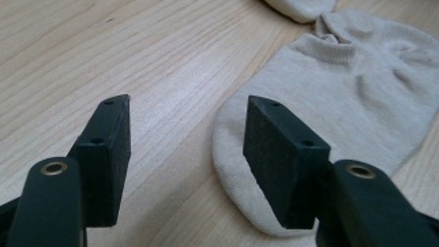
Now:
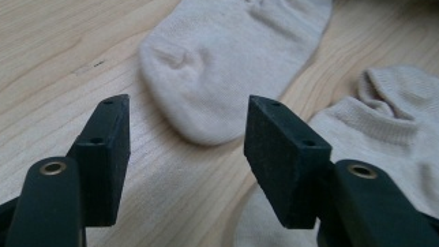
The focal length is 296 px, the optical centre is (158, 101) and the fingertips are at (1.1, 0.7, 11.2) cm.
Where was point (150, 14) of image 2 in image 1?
out of view
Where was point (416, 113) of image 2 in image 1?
[357, 42]
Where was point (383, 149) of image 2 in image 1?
[331, 69]
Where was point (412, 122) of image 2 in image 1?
[349, 44]
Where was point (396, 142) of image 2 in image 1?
[339, 62]
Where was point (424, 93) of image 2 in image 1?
[365, 28]
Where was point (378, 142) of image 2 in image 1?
[327, 64]
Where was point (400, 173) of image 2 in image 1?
[341, 84]
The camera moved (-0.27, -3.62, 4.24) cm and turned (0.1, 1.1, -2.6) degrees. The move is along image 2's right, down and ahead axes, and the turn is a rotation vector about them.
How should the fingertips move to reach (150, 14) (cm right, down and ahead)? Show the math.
Match in image 1: out of view, so can't triangulate
Estimated depth ≈ 18.3 cm
Right of the camera = (x − centre x) × depth / focal length = (150 − 158) × 18.3 / 296 = -0.5 cm
Down from the camera = (y − centre y) × depth / focal length = (14 − 101) × 18.3 / 296 = -5.4 cm
From the fingertips = (right, down, depth) − fingertips = (-0.5, -5.4, 18.3) − (1.1, 0.7, 11.2) = (-1.6, -6.1, 7.1) cm
If I closed now, would that point be between the fingertips? no
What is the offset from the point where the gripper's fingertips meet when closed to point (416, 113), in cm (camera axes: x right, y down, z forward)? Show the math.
Match in image 1: (357, 42)
Lens distortion: small
Without the rotation = (357, 42) rotated by (-0.1, -1.1, 2.6) degrees = (351, 52)
Disparity in x = 351 − 416 = -65 px
Pixels from centre = 351 − 158 = 193 px
Depth = (focal length × move right − pixels from centre × move ahead) / disparity = (296 × (-0.27) − 193 × 4.24) / (-65) = (-79.92 − 818.32) / (-65) = -898.24 / (-65) = 13.8 cm
Right of the camera ≈ 12.2 cm
Down from the camera ≈ 0.6 cm
From the fingertips = (right, down, depth) − fingertips = (12.2, 0.6, 13.8) − (1.1, 0.7, 11.2) = (11.1, -0.1, 2.6) cm
If I closed now, would that point be between the fingertips? no
